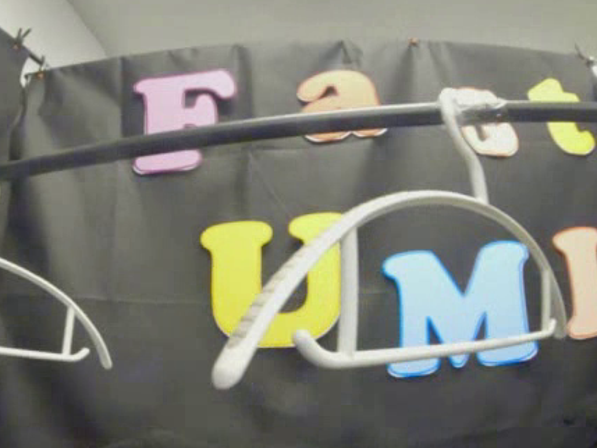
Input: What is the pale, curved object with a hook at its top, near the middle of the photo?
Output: A clothes hanger
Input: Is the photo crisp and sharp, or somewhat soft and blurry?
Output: Somewhat soft and blurry
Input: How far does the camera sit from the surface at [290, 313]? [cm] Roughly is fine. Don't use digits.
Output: eighty-nine centimetres
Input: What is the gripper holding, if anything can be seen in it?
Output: Nothing; no gripper is visible
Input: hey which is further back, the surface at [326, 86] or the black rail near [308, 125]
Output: the surface at [326, 86]
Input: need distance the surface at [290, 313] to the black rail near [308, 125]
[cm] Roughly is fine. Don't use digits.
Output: sixty-four centimetres
